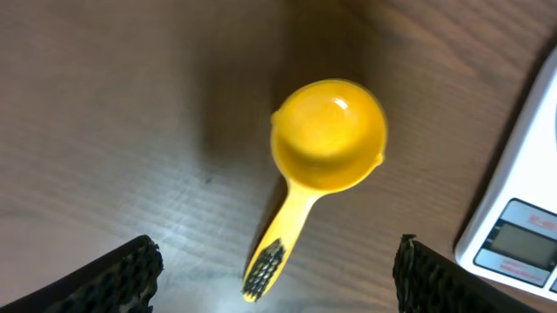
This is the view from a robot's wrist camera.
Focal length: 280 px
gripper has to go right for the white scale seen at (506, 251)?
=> Yes.
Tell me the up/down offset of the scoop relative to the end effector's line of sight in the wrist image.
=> Up by 1.0 centimetres.
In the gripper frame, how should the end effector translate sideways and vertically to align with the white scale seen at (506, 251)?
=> Right by 16.3 centimetres / down by 7.8 centimetres.
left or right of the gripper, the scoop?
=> Right.
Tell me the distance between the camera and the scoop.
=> 18.7 centimetres.
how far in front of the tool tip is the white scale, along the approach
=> 8.0 centimetres.
